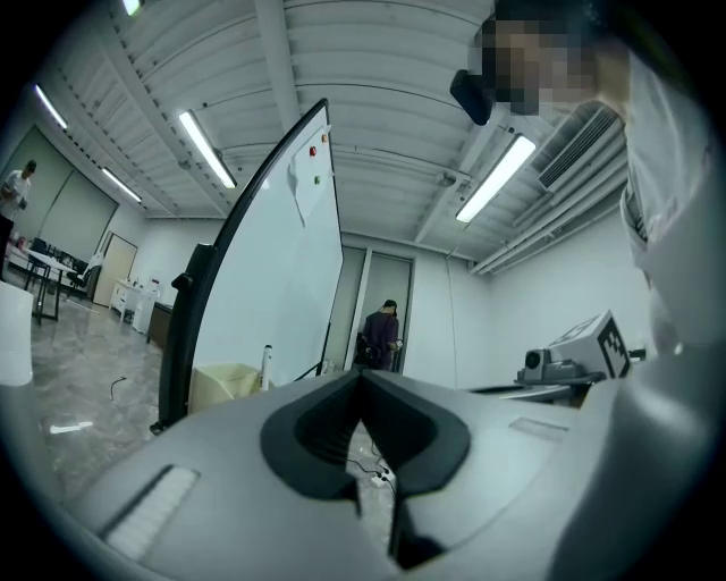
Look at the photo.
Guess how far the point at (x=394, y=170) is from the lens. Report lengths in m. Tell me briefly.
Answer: The point at (x=394, y=170) sits 1.640m from the camera.
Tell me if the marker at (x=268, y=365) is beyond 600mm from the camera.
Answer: no
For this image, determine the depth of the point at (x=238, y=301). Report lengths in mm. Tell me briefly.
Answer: Looking through the camera, the point at (x=238, y=301) is about 257mm away.
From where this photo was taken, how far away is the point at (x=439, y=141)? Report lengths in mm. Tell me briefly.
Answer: The point at (x=439, y=141) has a depth from the camera of 1197mm.
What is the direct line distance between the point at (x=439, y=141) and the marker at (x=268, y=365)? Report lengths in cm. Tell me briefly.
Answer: The point at (x=439, y=141) and the marker at (x=268, y=365) sit about 196.9cm from each other.
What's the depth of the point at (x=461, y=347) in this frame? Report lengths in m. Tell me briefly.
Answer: The camera is separated from the point at (x=461, y=347) by 2.316m.
